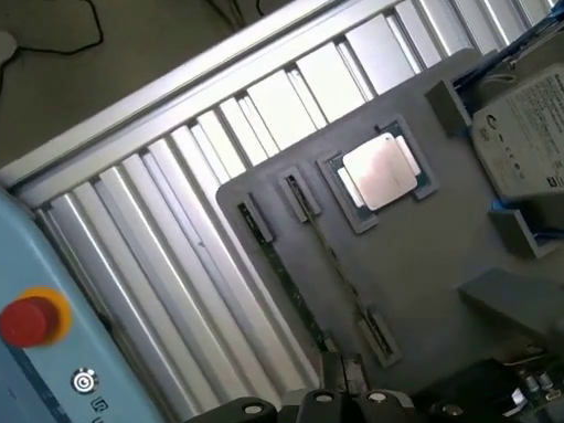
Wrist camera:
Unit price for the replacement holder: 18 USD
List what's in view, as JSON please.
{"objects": ["grey fixture plate", "processor", "RAM sticks", "hard drive", "slotted metal bench", "blue control box", "red push button", "black gripper", "black cable"]}
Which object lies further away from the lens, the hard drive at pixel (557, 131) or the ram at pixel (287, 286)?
ram
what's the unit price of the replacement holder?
It's 18 USD.
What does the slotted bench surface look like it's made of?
It looks like aluminium extrusion.
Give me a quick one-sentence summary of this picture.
A wrist-camera view of a grey fixture plate holding computer parts on a slotted metal bench, with a blue control box and a red button at the left.
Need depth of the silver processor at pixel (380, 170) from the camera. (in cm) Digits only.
28.6
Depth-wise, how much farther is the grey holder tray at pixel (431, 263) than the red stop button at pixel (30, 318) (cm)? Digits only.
3.9
